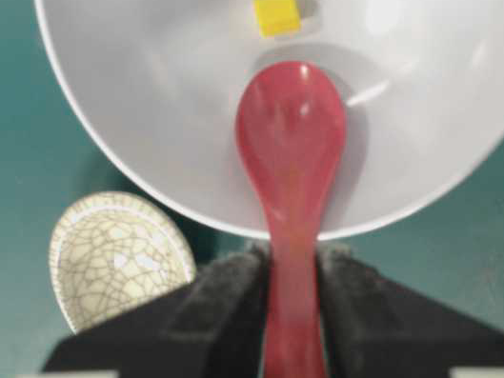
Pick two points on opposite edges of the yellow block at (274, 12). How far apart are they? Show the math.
Physical span ≈ 1.5 cm
Opposite edges: (255, 16), (298, 9)
Span in pixels = √((298 - 255)² + (16 - 9)²) = 44 px
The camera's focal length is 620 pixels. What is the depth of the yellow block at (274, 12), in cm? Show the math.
Depth = focal length · physical span / span in pixels = 620 · 1.5 / 44 = 21.1 cm
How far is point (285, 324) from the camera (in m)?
0.16
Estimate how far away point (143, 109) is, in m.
0.21
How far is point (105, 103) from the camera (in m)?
0.20
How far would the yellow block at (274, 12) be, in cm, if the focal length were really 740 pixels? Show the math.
Depth = focal length · physical span / span in pixels = 740 · 1.5 / 44 = 25.2 cm
